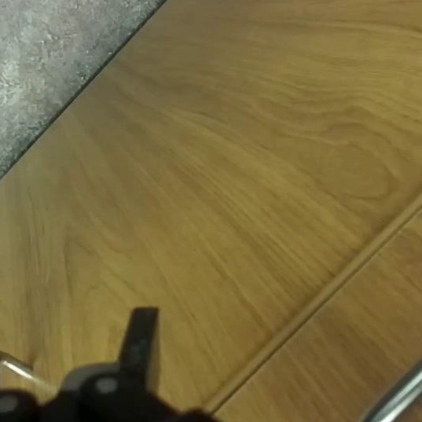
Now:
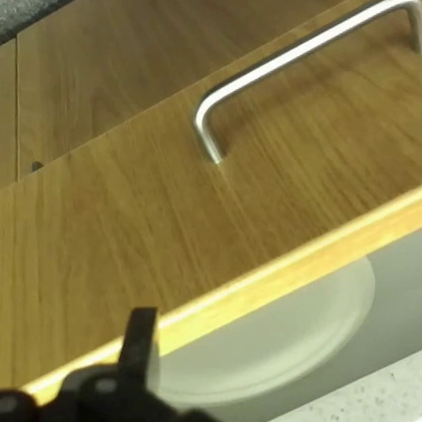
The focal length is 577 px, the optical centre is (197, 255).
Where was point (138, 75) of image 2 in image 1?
[110, 196]
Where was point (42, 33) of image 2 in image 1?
[9, 185]
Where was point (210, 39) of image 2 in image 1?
[182, 124]
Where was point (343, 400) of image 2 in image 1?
out of view
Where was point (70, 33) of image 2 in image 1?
[35, 174]
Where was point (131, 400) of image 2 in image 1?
on the gripper
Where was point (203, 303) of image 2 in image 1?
out of view
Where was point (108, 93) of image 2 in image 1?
[80, 228]
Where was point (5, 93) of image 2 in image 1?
out of view
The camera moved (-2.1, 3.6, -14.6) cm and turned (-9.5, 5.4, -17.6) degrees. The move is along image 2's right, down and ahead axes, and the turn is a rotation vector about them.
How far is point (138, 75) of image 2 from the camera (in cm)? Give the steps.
Match in image 1: (110, 196)
Lens distortion: small
With the camera's turn undone = (110, 196) rotated by (9.5, -5.4, 17.6) degrees = (88, 62)
Shift in x = 88 − 138 = -50 px
Pixels from centre = 88 − 197 = -109 px
Depth = (focal length × move right − pixels from centre × move ahead) ÷ shift = (577 × (-2.1) − (-109) × (-14.6)) ÷ (-50) = (-1211.7 − 1591.4) ÷ (-50) = -2803.1 ÷ (-50) = 56.1 cm
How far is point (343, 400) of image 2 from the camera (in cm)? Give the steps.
Match in image 1: out of view, so can't triangulate
Depth by eye ≈ 24.4 cm
